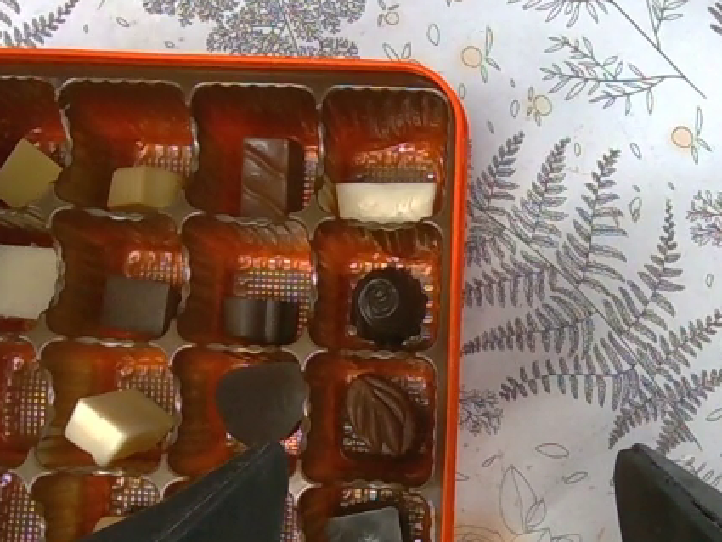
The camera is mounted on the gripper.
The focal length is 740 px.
The estimated width of the ridged round chocolate at <379, 405> is 2.5 centimeters.
From the viewpoint of this photo, the ridged round chocolate at <379, 405> is 26.5 centimeters away.
